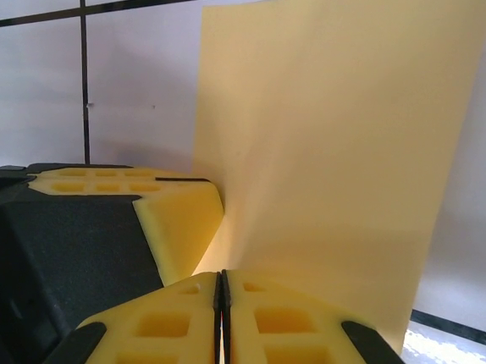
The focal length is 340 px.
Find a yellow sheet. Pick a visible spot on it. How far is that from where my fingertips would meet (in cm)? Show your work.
Where the fingertips would meet: at (222, 287), depth ≈ 9.3 cm
Yellow sheet: at (334, 88), depth ≈ 10.3 cm
Ahead = object depth − fingertip depth = 10.3 − 9.3 = 1.0 cm
Right of the fingertips ≈ 3.5 cm
Down from the fingertips ≈ -5.8 cm
Total distance = √(ahead² + right² + down²) = √(1.0² + 3.5² + (-5.8)²) = 6.8 cm
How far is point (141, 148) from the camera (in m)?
0.15
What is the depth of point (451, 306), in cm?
9.6
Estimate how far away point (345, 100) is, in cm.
10.2
